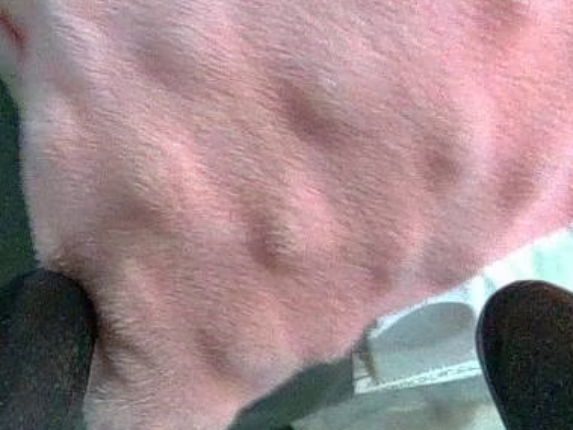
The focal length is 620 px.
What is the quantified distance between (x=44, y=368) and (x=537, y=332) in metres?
0.07

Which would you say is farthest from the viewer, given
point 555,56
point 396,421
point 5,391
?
point 396,421

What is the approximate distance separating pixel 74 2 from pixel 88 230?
30 mm

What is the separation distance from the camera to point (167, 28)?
0.255 ft

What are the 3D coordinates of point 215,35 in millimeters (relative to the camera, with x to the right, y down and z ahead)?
(-9, -22, 77)

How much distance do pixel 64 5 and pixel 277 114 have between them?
31 mm

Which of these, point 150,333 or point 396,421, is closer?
point 150,333

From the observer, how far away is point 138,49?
3.09 inches

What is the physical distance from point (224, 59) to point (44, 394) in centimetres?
4.7

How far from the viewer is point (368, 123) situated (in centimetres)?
7.9

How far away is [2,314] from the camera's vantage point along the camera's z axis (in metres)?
0.08

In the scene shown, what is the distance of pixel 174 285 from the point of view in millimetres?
89

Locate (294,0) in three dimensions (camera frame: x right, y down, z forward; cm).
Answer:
(0.1, -2.5, 7.5)

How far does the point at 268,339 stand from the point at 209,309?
0.01 metres

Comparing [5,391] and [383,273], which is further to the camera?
[383,273]

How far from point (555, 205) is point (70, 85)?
0.07 metres

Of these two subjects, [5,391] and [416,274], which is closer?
[5,391]

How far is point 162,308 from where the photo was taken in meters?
0.09

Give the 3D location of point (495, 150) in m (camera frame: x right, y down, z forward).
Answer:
(0.029, -0.009, 0.088)

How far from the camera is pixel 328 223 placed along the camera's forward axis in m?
0.09

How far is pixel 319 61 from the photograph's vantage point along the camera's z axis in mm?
76

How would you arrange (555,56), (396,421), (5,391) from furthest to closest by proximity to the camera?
1. (396,421)
2. (555,56)
3. (5,391)

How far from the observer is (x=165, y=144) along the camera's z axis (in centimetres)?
8.1
